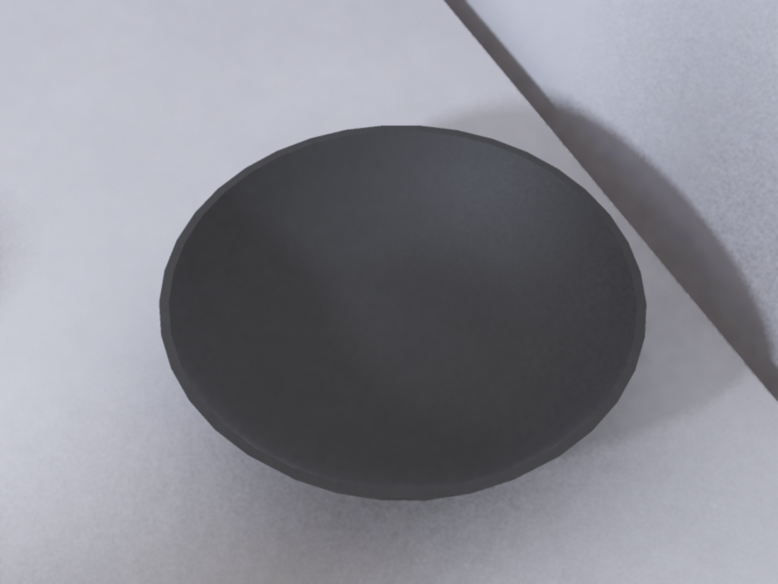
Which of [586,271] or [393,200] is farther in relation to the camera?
[393,200]

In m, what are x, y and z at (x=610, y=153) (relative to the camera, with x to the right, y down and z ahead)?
(0.086, -0.054, 0.462)

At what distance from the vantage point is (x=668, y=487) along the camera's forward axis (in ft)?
1.198

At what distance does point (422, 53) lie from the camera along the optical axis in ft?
1.647

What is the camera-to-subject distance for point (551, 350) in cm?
38.8

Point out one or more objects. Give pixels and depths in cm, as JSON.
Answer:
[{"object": "bowl", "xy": [403, 312], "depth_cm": 40.5}]

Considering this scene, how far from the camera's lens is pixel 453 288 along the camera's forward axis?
1.351 ft

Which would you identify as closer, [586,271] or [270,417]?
[270,417]

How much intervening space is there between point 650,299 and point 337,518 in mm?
138

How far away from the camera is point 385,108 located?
47.9 centimetres

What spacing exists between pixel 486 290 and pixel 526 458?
0.275 ft

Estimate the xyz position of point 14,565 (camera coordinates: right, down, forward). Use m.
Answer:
(-0.110, 0.080, 0.347)

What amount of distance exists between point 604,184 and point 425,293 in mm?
107

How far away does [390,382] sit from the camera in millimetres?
385

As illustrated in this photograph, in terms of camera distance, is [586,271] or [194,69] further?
[194,69]

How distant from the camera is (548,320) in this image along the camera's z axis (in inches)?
15.57

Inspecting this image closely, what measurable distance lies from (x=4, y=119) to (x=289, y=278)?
15.1 centimetres

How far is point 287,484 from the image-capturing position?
365mm
